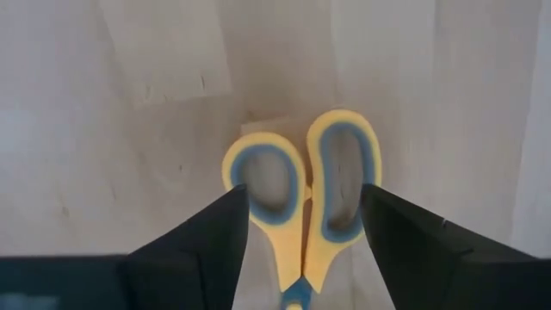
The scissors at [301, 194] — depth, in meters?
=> 0.137
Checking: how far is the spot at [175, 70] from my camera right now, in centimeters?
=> 12.4
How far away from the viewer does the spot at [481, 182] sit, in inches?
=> 5.9
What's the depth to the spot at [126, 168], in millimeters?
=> 136
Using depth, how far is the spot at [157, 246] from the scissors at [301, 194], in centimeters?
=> 8.6
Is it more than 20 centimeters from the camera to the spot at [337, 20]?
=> no
